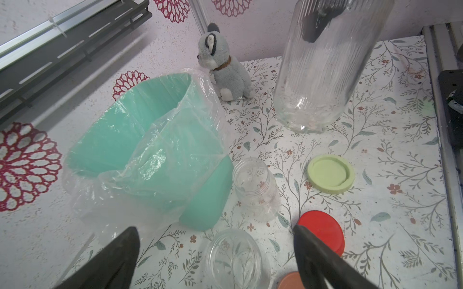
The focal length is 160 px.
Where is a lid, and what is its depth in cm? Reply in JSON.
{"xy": [330, 172], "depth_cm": 33.3}
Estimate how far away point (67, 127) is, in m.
0.442
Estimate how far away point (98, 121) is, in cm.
30.5
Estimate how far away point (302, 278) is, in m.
0.085
